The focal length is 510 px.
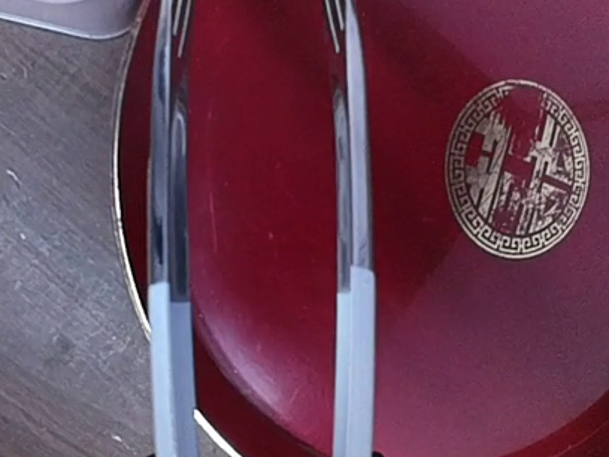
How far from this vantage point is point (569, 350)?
0.665 feet

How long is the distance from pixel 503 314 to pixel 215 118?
13.6 centimetres

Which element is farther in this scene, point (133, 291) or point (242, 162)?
point (242, 162)

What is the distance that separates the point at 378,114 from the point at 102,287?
11.9cm

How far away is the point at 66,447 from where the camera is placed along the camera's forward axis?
18.1 cm

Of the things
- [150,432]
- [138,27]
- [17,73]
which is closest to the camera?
[138,27]

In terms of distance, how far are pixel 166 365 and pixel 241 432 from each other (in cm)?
11.0

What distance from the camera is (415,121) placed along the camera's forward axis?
0.589 ft

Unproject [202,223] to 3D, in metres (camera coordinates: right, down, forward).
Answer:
(-0.035, -0.002, 0.172)

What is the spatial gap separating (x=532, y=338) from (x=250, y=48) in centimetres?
16.2

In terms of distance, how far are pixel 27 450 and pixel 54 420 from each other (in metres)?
0.023

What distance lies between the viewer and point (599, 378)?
0.683 feet

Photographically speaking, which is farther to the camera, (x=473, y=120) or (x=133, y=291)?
(x=473, y=120)

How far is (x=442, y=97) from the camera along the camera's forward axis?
18.0 cm

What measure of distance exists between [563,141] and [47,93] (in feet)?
0.667

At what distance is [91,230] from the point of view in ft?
0.565

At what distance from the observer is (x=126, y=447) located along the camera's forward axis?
0.184 meters

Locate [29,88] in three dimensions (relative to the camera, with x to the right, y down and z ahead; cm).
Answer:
(-10.1, -5.1, 16.2)

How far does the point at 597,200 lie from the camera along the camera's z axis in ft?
0.641

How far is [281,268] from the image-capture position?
0.179 m

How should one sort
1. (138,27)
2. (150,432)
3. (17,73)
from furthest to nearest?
(150,432) → (17,73) → (138,27)

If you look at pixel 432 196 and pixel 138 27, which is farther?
pixel 432 196

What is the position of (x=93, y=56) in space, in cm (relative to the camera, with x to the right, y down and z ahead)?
(-7.6, -6.2, 16.4)
